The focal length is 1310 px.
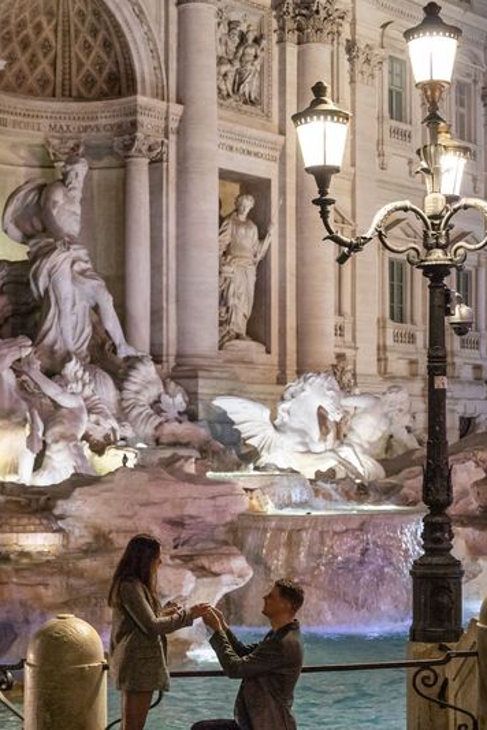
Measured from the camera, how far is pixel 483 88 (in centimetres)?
2959

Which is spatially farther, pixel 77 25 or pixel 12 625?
pixel 77 25

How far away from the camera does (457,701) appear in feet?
24.6

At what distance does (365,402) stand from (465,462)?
2098mm

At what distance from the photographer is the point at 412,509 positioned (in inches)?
682

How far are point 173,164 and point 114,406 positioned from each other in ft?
15.5

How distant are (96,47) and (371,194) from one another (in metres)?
6.82

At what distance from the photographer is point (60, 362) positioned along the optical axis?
19105 millimetres

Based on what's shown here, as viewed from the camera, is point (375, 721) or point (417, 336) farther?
point (417, 336)

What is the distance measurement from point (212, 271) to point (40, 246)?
135 inches

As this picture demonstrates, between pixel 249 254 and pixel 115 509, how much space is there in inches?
391

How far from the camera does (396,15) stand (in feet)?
88.2

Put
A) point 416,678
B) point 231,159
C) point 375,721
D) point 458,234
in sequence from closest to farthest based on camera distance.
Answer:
1. point 416,678
2. point 375,721
3. point 231,159
4. point 458,234

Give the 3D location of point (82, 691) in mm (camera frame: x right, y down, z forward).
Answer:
(-802, 1627, 6592)

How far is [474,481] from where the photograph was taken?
19308 mm

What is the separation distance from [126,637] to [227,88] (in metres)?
18.1

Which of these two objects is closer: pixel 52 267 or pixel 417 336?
pixel 52 267

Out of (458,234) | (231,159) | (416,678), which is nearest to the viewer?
(416,678)

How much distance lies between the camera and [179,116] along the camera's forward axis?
21601 millimetres

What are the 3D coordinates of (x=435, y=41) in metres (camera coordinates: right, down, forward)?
(1.33, -2.23, 9.01)

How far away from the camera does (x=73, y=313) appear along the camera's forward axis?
1950 cm

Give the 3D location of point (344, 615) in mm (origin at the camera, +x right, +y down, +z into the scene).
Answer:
(1195, 2982, 15639)

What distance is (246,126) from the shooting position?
23395 mm
